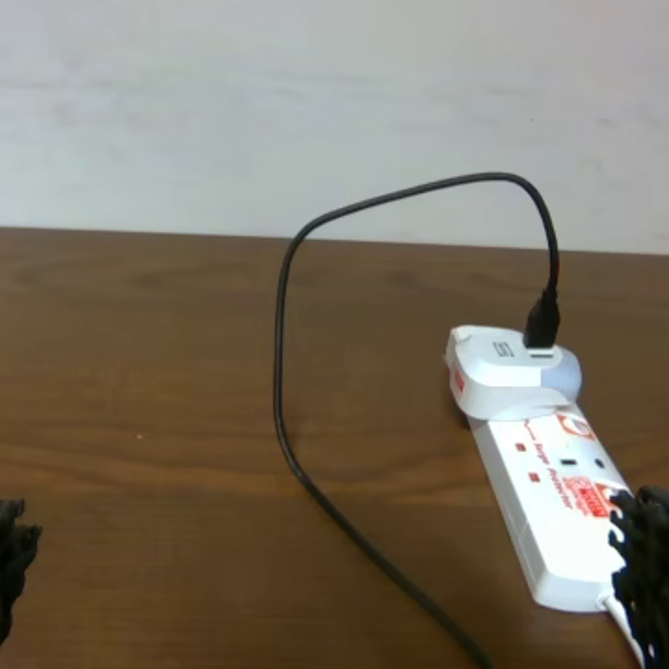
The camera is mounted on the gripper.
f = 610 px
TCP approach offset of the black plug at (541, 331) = 246 mm.
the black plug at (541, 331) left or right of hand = Right.
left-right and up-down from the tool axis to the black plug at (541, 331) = 134 mm right, then 73 mm down.
